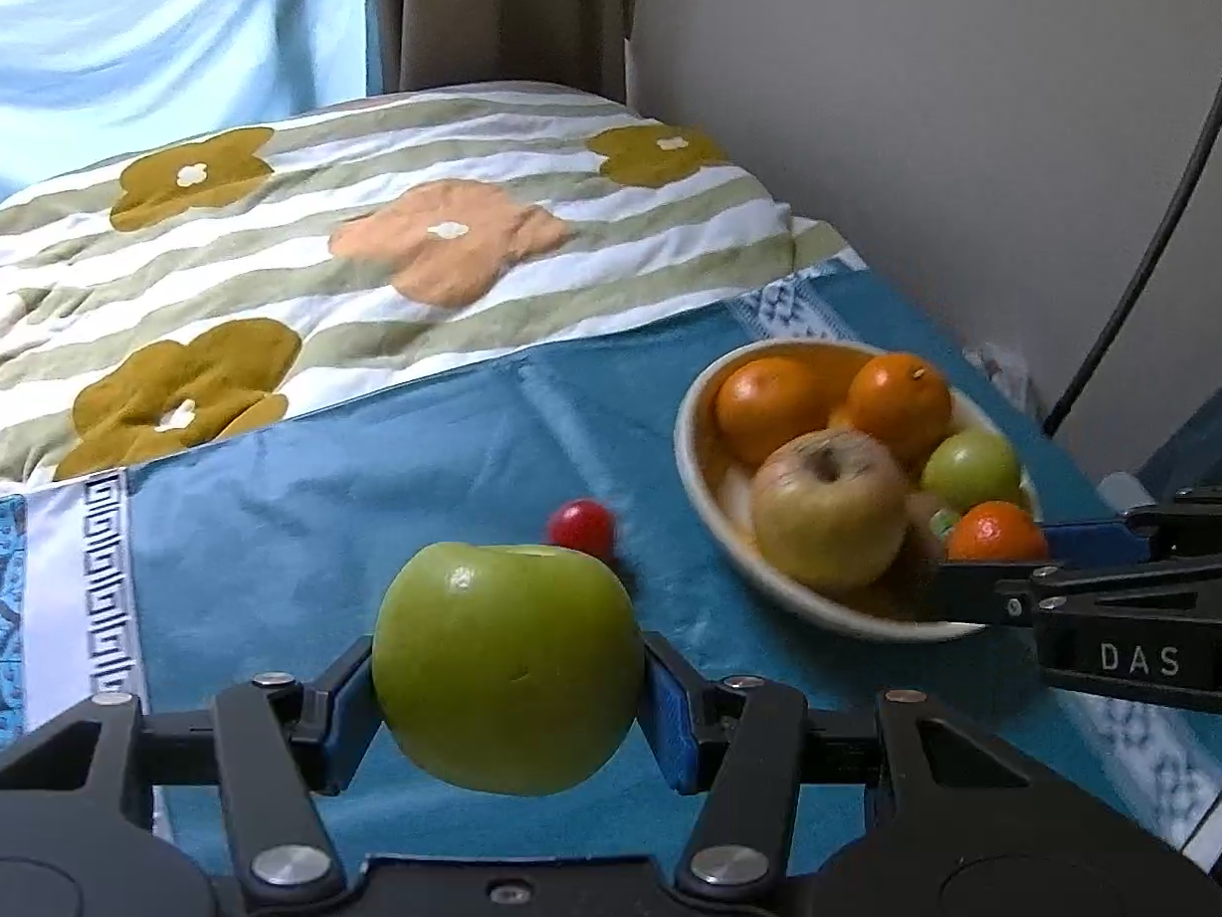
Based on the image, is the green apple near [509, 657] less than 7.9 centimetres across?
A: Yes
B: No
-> A
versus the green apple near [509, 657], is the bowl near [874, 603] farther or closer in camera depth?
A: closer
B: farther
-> B
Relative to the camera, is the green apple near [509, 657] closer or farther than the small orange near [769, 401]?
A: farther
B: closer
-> B
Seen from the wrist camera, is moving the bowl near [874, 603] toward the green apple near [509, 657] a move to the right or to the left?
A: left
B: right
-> A
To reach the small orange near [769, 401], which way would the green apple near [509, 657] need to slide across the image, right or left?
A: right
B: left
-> A
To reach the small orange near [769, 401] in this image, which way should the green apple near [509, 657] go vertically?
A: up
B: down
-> A
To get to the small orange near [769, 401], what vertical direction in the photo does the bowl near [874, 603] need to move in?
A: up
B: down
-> A
